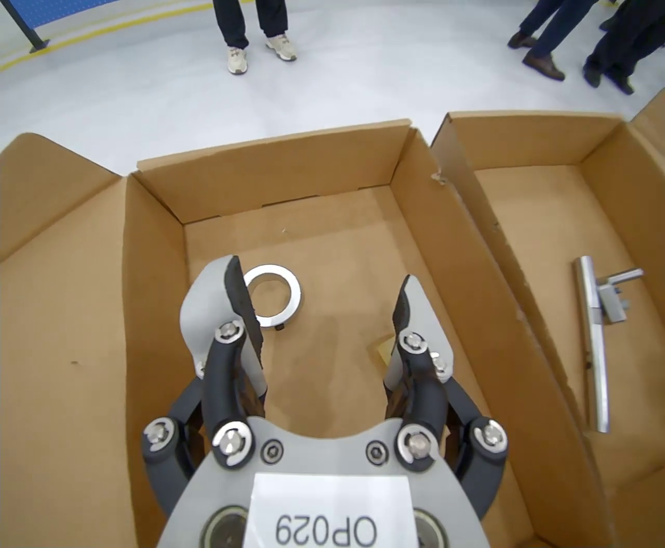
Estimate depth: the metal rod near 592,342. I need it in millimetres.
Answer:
188mm
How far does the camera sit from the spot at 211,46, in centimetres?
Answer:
129.2cm
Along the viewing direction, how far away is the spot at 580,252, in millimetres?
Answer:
229mm
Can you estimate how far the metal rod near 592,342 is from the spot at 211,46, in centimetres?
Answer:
193.5cm
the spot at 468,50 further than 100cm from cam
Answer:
yep
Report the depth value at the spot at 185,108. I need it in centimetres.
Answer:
112.4cm
